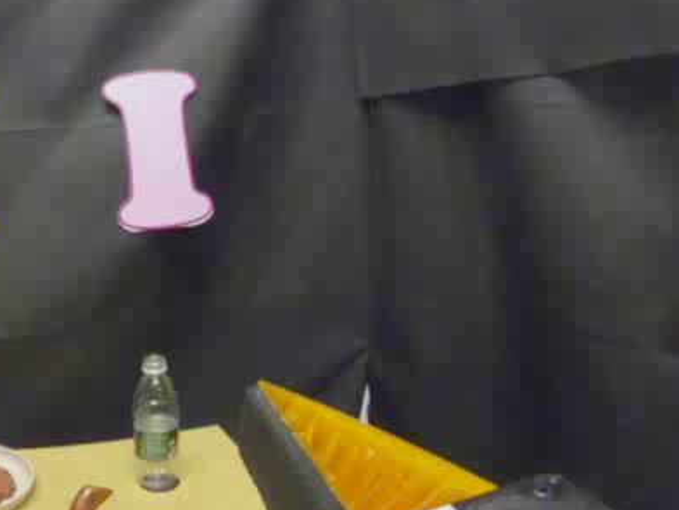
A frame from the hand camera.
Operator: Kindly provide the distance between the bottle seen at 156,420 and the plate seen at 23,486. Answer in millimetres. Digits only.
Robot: 215
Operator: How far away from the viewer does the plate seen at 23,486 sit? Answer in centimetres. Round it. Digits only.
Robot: 60
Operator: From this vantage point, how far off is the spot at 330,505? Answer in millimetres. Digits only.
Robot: 101
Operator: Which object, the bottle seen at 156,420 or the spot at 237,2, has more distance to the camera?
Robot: spot at 237,2
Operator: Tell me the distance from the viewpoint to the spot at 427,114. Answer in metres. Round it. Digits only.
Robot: 1.00
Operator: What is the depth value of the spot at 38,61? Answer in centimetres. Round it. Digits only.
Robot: 75
